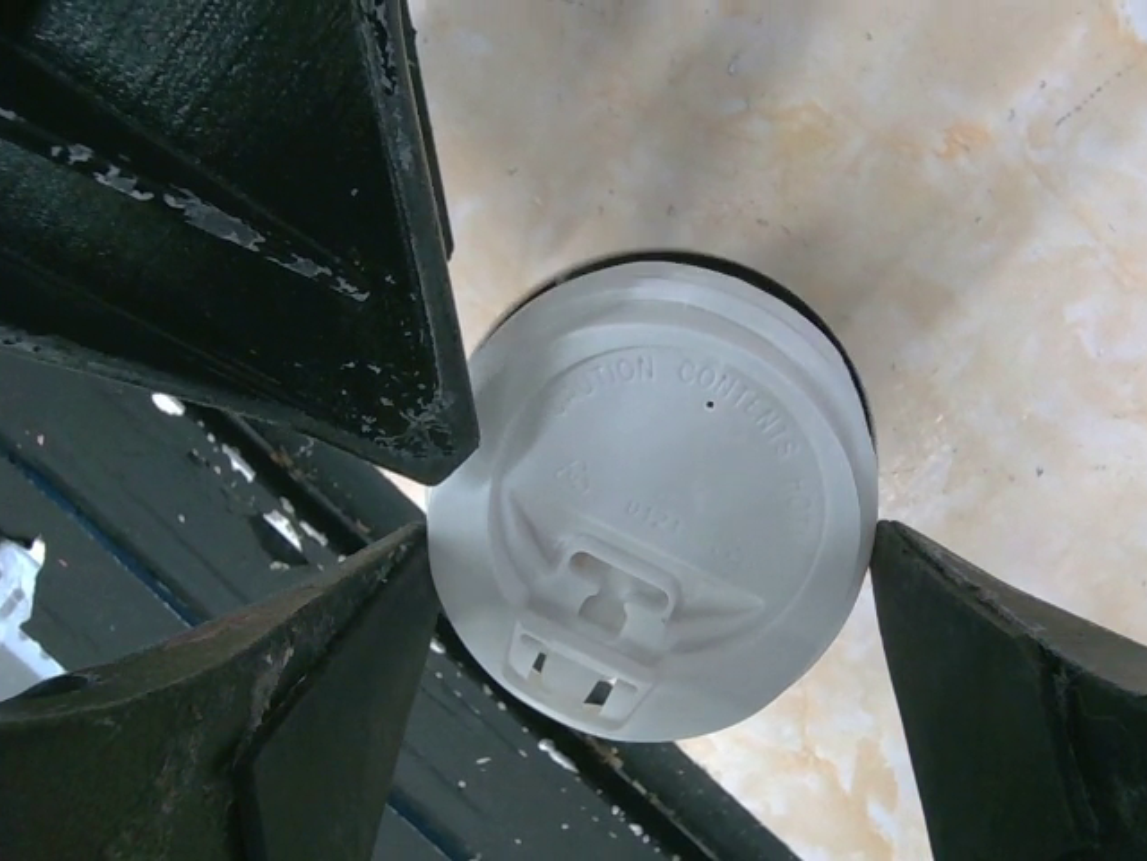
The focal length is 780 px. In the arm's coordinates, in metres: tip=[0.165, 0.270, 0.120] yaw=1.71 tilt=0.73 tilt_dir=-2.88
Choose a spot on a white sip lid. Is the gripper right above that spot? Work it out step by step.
White sip lid: at (651, 521)
Where the gripper would land: (655, 542)
Gap right in the picture ≈ 0.000 m
Gap up in the picture ≈ 0.007 m
Picture right, in the arm's axes = (cos(yaw), sin(yaw)) = (cos(1.71), sin(1.71)) = (-0.139, 0.990)
Picture up, in the arm's axes = (-sin(yaw), cos(yaw)) = (-0.990, -0.139)
Move = gap right · picture right + gap up · picture up = 0.000 · (-0.139, 0.990) + 0.007 · (-0.990, -0.139) = (-0.007, -0.001) m
Target = tip + move = (0.165, 0.270) + (-0.007, -0.001) = (0.158, 0.269) m
Distance to move = √((-0.007)² + (-0.001)²) = 0.007 m
Lined up (within 0.02 m)? 0.007 < 0.02, so yes
